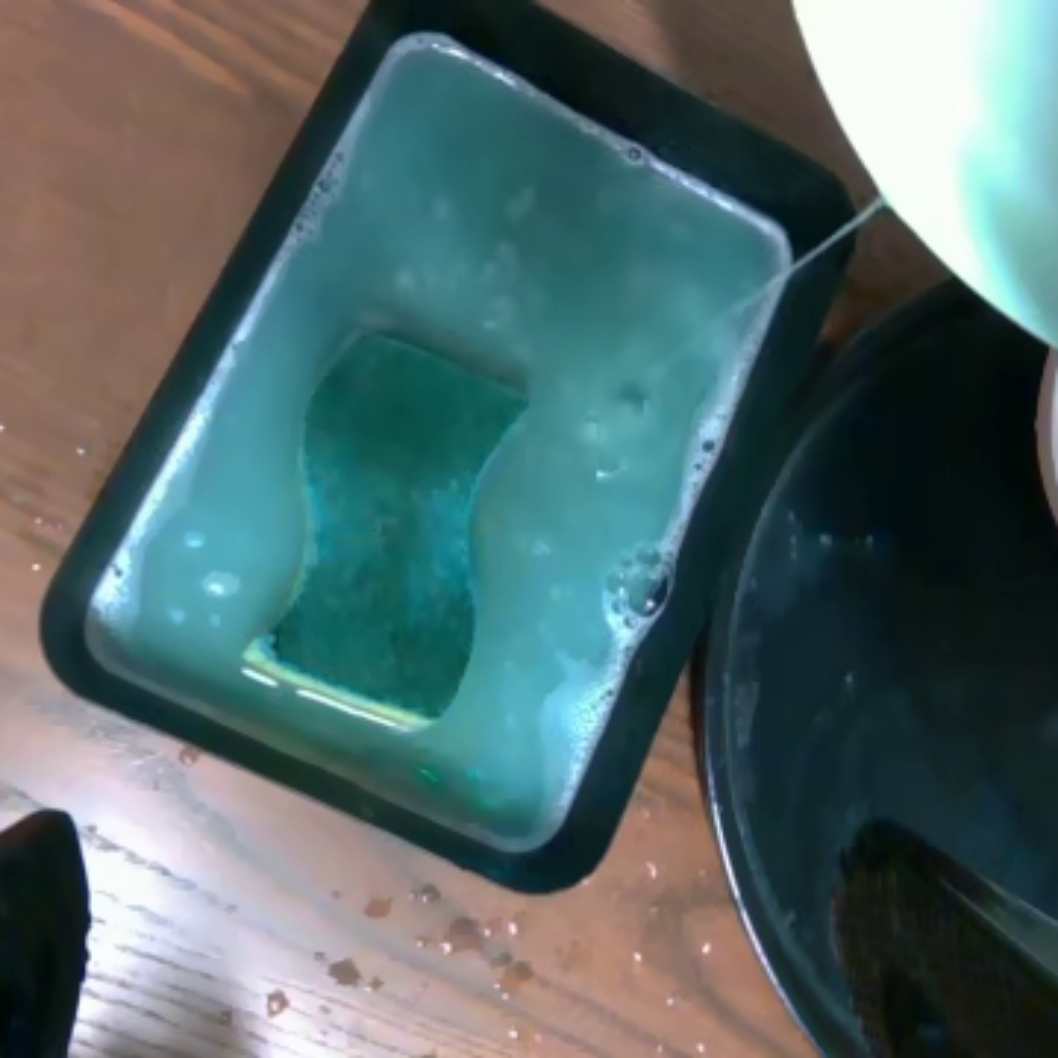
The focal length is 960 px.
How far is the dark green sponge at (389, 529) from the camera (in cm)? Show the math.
True size ≈ 12.3 cm
Edges: (345, 706), (434, 353)
Size in pixels = sqrt((434 - 345)^2 + (706 - 353)^2) = 364 px
Depth = focal length * true size / size in pixels = 960 * 12.3 / 364 = 32.4 cm
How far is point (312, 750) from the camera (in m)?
0.319
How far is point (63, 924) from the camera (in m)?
0.093
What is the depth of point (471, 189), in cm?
35.1
